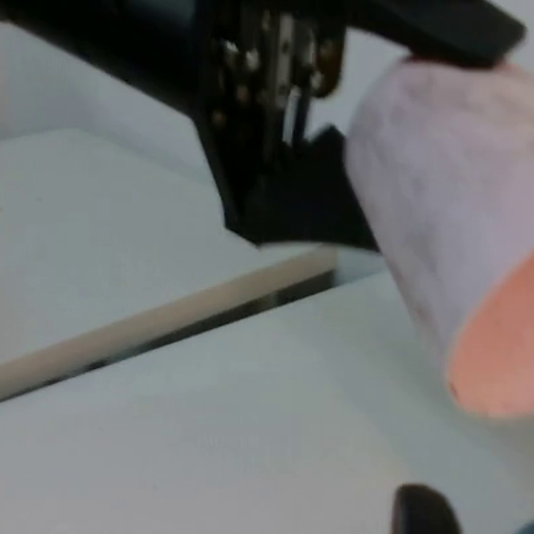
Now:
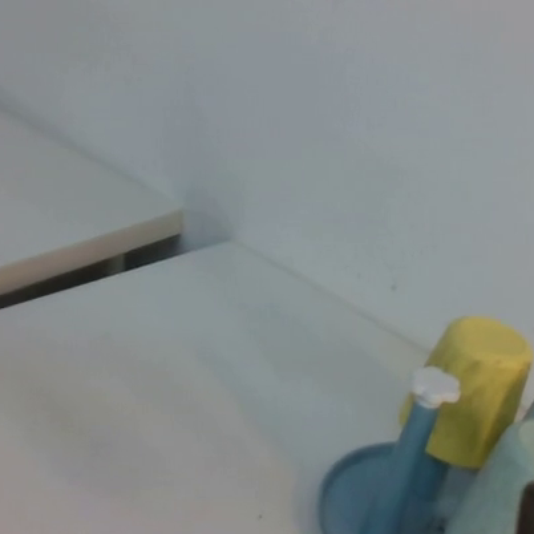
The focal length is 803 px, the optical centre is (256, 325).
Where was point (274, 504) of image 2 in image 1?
out of view
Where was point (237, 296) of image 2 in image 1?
[392, 334]
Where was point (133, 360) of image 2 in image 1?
[270, 411]
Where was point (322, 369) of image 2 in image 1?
[497, 414]
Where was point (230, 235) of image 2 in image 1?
[386, 269]
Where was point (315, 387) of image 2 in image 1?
[488, 436]
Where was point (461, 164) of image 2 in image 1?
out of view
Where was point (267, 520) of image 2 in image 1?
out of view
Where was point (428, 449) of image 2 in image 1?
out of view
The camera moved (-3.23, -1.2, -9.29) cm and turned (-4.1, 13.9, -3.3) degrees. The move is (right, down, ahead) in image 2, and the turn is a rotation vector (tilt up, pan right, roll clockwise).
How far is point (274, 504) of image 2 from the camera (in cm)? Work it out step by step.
In image 1: out of view, so can't triangulate
Depth by eye ≈ 56.3 cm
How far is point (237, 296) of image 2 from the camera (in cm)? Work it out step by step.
In image 1: (392, 334)
Lens distortion: small
Without the rotation = (392, 334) rotated by (4.1, -13.9, 3.3) degrees = (197, 279)
Disparity in x = 197 - 237 = -40 px
Pixels from centre = 197 - 256 = -59 px
Depth = (focal length × move right - pixels from centre × move ahead) / disparity = (803 × (-3.23) - (-59) × (-9.29)) / (-40) = (-2593.69 - 548.11) / (-40) = -3141.8 / (-40) = 78.5 cm
